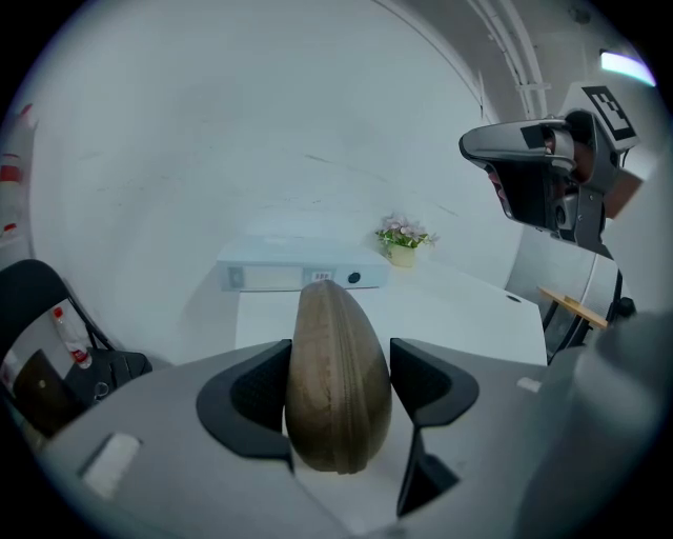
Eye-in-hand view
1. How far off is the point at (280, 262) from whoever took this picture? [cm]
24.1 cm
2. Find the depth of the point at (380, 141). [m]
0.477 m
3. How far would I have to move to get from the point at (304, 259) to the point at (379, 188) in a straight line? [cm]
44.4 cm
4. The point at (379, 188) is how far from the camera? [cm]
54.2 cm
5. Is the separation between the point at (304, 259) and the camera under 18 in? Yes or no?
yes
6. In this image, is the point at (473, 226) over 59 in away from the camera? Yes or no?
no
